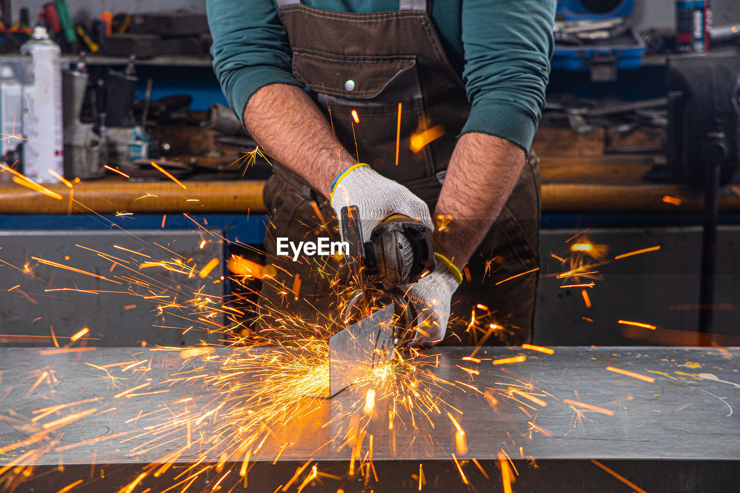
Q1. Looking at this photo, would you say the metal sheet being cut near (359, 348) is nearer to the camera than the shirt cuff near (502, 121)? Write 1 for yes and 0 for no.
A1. 1

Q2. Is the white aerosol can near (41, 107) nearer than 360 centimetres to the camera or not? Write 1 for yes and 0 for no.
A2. 1

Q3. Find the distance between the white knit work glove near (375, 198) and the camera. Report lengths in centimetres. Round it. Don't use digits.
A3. one hundred four centimetres

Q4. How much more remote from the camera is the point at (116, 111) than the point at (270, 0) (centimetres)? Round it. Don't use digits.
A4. forty-seven centimetres

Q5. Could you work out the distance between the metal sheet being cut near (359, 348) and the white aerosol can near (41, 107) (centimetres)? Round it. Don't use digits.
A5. eighty-seven centimetres

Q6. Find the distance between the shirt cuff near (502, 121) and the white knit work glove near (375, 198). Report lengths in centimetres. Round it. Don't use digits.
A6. twenty centimetres

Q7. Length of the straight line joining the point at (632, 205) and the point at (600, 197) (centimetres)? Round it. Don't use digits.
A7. six centimetres

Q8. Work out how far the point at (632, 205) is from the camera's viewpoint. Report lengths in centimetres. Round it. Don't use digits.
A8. one hundred forty-nine centimetres

